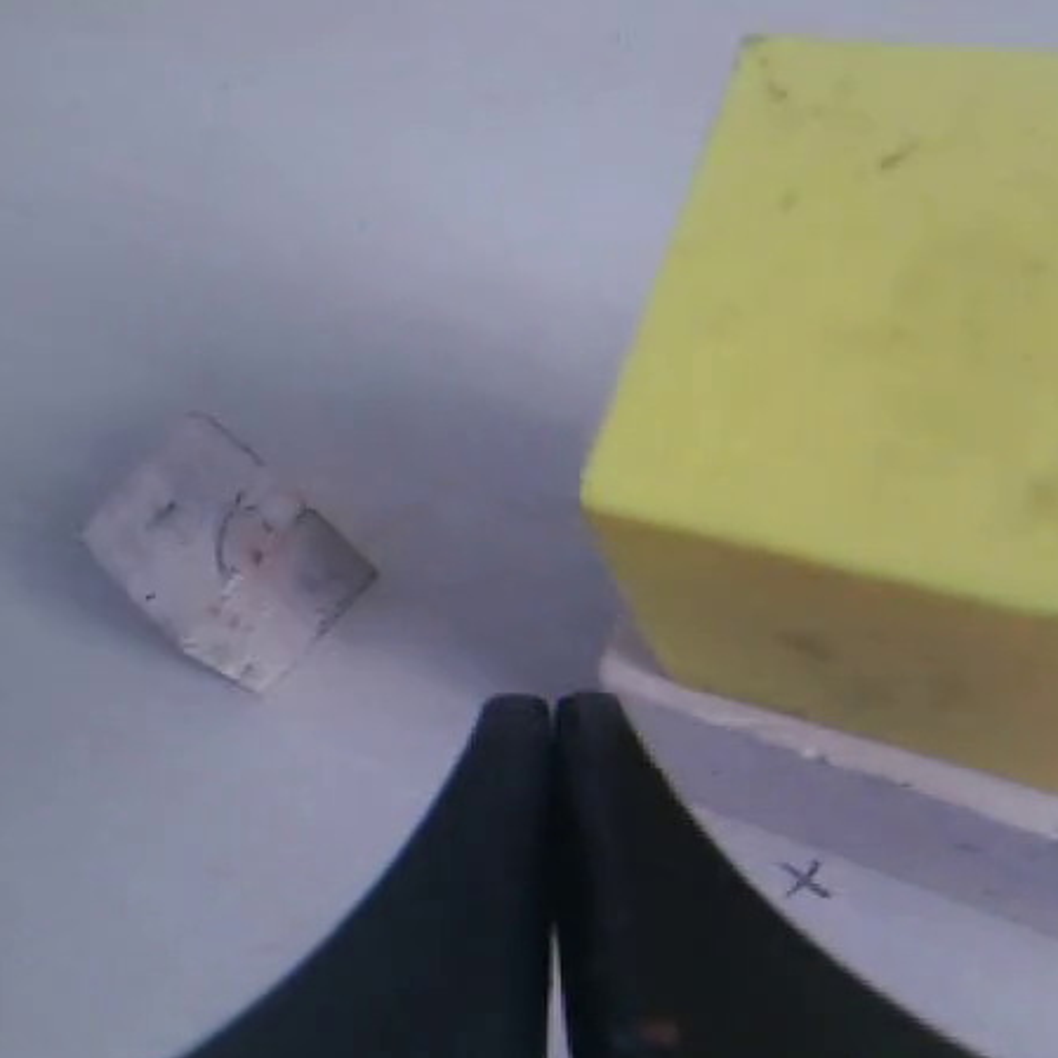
Q: Width across the smallest cube at (203, 533), please. (in centimetres) No need to be exact.
A: 4 cm
Q: Sanity check: how long is the smallest cube at (203, 533) really (centimetres)? No need to be exact.
A: 6 cm
Q: The yellow cube at (943, 474) and the smallest cube at (203, 533): distance (centimetres)? No need to be exact.
A: 18 cm
